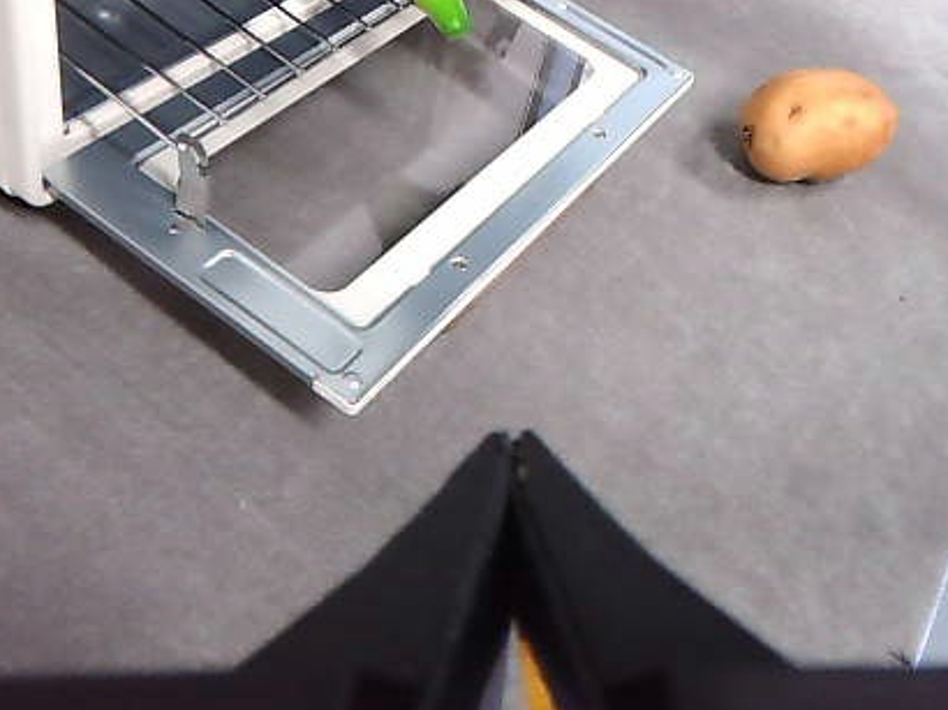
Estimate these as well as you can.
A gripper closing on the potato needs an opening of about six centimetres.
The z-distance from the camera to the potato is fifty-seven centimetres.
The longest measurement of the potato is around nine centimetres.
